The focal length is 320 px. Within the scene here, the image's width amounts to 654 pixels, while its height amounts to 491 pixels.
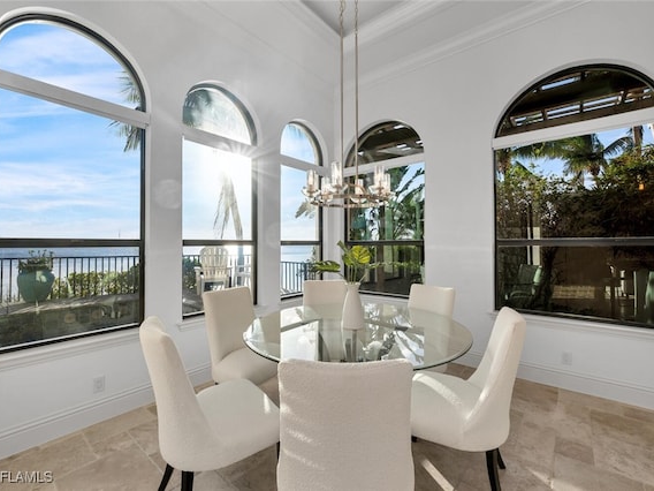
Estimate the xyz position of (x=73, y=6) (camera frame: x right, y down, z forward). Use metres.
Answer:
(-1.82, -1.72, 2.37)

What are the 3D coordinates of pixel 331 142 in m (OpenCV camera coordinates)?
(0.07, -1.50, 4.58)

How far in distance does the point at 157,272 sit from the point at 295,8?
9.07 ft

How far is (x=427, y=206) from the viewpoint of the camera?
367 cm

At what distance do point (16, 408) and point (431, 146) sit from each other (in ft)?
13.7

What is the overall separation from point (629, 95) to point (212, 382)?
4.60 m

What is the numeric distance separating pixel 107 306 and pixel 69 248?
0.54m

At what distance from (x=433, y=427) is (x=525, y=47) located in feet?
11.5

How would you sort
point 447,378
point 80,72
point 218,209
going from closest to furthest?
point 447,378 < point 80,72 < point 218,209

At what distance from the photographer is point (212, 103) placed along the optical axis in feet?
11.0

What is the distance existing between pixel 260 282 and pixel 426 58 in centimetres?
324

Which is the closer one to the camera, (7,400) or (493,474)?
(493,474)

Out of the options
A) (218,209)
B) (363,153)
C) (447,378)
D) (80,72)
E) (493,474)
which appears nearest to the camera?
(493,474)

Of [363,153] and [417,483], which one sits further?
[363,153]

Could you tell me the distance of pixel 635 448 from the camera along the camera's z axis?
6.35 feet

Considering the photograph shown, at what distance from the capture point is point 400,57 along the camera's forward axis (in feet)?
12.1

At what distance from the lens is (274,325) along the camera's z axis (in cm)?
221

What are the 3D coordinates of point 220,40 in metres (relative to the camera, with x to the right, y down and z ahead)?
(-1.08, -2.09, 3.29)

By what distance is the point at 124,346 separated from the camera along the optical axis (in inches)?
104

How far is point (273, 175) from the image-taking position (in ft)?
12.5

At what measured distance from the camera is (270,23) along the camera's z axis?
323 centimetres

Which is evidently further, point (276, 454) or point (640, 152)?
point (640, 152)

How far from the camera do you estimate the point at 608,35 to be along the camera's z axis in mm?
2593
